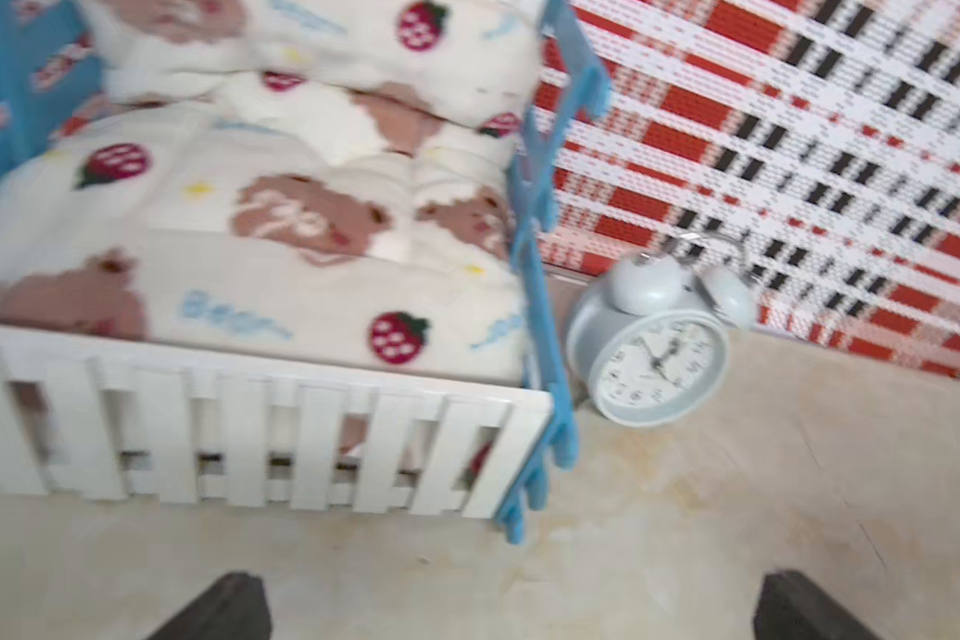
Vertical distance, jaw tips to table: 20 cm
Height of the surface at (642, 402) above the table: 3 cm
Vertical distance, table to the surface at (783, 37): 24 cm
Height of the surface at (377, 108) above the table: 12 cm
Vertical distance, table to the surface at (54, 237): 8 cm
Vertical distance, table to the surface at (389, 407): 10 cm
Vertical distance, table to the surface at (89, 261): 8 cm
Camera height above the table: 29 cm
